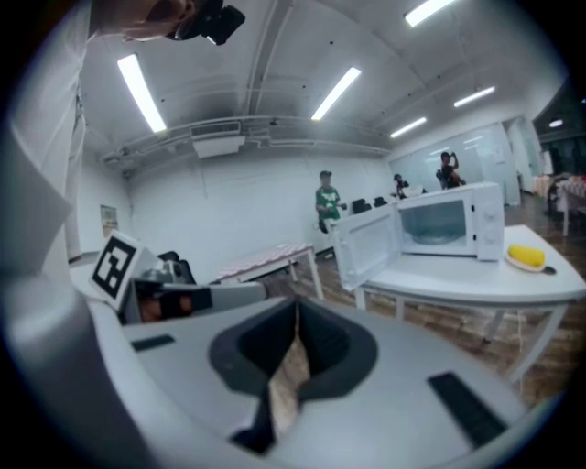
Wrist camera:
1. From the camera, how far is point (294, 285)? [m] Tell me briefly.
Point (294, 285) sits about 2.21 m away.
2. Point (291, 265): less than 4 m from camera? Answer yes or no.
Yes
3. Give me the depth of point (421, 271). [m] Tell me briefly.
Roughly 0.39 m from the viewpoint.
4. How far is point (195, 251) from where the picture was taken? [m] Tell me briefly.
Looks like 2.42 m.
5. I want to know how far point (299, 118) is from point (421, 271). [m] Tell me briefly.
Around 3.09 m, point to point.
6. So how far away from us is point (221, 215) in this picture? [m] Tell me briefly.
That's 2.66 m.
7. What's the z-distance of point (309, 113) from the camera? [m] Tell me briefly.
3.03 m from the camera.
